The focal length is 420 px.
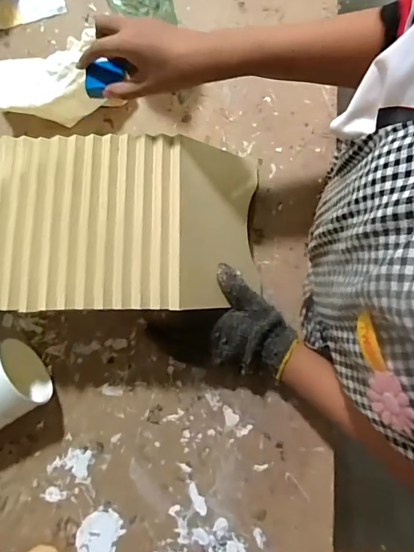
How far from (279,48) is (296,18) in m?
0.27

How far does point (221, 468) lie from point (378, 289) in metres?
0.37

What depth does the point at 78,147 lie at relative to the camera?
46.0cm

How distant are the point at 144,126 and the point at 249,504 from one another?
0.50m

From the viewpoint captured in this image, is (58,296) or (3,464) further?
(3,464)

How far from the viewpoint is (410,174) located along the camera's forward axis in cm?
24.8

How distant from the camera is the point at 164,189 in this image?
459 mm

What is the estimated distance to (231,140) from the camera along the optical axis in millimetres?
562

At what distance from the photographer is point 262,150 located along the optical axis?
1.832 ft

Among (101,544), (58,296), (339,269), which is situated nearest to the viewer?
(339,269)

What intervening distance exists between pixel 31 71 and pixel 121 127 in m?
0.14

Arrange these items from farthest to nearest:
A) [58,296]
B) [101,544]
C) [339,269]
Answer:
[101,544] → [58,296] → [339,269]

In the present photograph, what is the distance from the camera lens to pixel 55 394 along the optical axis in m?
0.56

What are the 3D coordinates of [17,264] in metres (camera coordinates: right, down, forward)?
(-0.204, -0.017, 0.462)

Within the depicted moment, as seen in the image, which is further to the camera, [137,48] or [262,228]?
[262,228]

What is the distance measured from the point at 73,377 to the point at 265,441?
0.822 ft

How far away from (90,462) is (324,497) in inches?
11.17

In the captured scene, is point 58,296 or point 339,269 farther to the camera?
point 58,296

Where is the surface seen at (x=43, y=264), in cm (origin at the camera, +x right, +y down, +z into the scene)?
(-17.5, -1.7, 46.0)

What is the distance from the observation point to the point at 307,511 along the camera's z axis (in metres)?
0.54

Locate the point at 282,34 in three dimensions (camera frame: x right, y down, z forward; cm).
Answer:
(7.2, -22.9, 36.1)

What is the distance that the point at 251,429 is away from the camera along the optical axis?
546mm

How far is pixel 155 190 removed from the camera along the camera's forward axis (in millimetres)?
461
